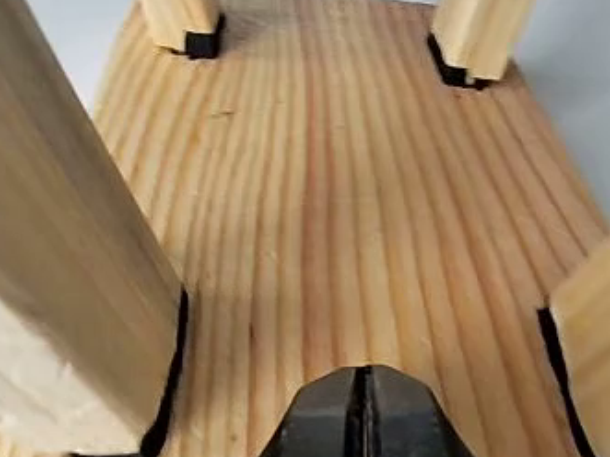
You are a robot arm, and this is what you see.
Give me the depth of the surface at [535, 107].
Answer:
8.7 inches
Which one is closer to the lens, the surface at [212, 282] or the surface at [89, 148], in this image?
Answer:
the surface at [89, 148]
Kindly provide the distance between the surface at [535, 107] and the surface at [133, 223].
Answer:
6.5 inches
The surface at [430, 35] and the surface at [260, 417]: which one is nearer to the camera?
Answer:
the surface at [260, 417]
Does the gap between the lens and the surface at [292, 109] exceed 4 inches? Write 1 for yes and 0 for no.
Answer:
1
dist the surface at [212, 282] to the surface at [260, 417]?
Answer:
1.5 inches
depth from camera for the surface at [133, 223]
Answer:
4.6 inches
